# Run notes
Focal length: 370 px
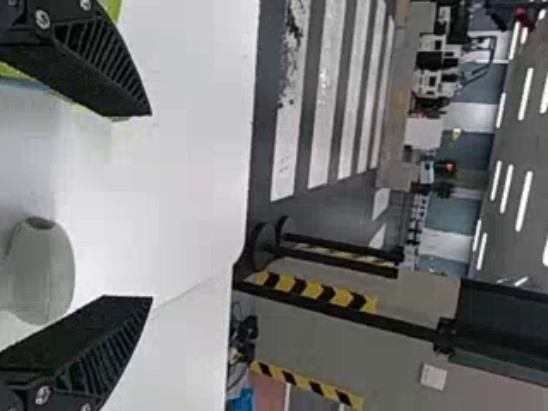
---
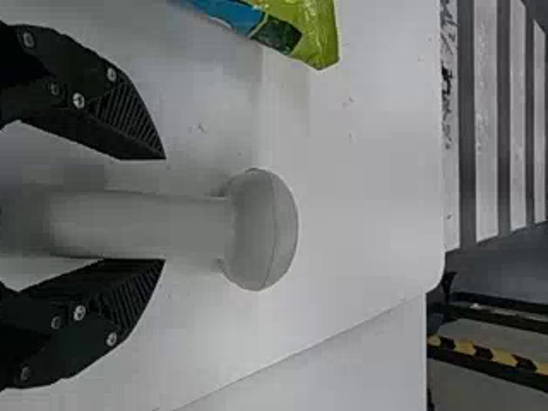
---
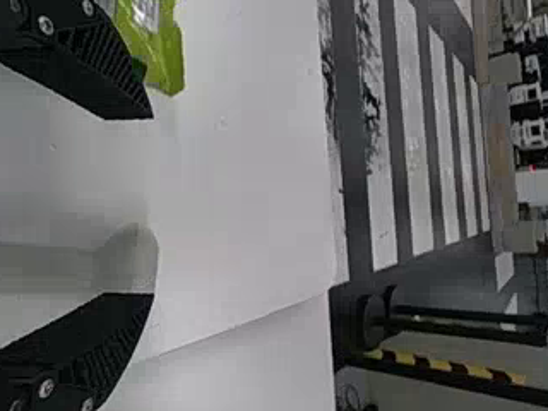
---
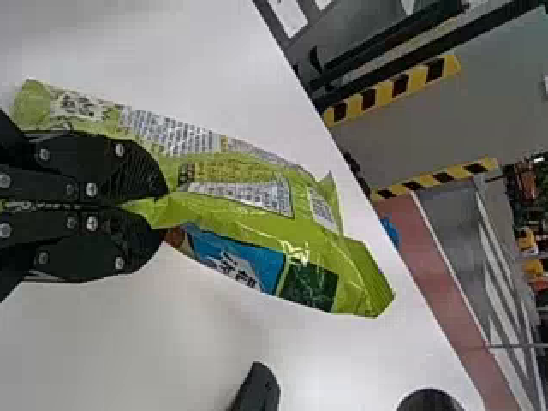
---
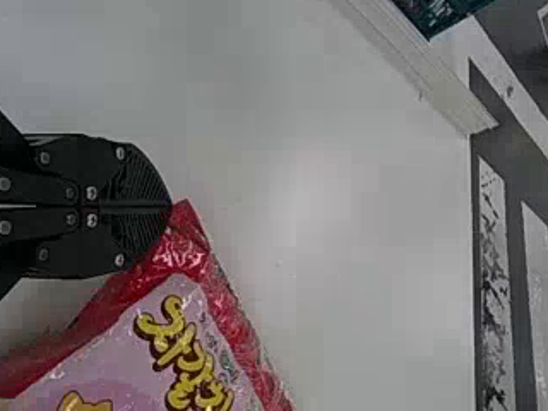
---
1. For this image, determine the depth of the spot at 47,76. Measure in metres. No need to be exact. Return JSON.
{"result_m": 0.2}
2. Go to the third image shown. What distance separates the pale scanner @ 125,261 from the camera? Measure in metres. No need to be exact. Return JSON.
{"result_m": 0.3}
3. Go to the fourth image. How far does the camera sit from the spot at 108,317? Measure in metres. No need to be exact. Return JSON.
{"result_m": 0.3}
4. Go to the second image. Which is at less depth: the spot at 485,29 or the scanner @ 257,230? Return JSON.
{"result": "scanner @ 257,230"}
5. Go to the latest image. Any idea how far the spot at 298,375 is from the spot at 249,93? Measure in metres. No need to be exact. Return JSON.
{"result_m": 0.2}
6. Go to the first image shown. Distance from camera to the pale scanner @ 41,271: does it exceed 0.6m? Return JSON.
{"result": false}
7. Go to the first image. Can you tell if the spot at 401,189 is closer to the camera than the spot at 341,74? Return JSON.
{"result": false}
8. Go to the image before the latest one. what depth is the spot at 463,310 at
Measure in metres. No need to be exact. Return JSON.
{"result_m": 3.8}
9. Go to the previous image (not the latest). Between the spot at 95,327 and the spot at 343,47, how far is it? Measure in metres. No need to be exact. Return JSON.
{"result_m": 3.1}
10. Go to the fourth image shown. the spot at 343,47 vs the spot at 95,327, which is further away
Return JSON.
{"result": "spot at 343,47"}
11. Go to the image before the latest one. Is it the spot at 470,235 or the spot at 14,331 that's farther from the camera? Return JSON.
{"result": "spot at 470,235"}
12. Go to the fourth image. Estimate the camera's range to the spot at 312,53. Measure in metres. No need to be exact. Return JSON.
{"result_m": 2.4}
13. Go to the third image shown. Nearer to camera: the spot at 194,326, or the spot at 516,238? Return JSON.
{"result": "spot at 194,326"}
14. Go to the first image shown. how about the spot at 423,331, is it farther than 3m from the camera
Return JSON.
{"result": false}
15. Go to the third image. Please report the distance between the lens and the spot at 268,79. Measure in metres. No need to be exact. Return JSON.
{"result_m": 0.5}
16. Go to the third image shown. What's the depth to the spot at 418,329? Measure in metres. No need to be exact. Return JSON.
{"result_m": 2.0}
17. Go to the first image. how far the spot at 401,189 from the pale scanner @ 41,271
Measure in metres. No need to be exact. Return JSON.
{"result_m": 6.6}
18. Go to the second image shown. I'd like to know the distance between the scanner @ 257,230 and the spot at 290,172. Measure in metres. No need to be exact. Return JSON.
{"result_m": 0.1}
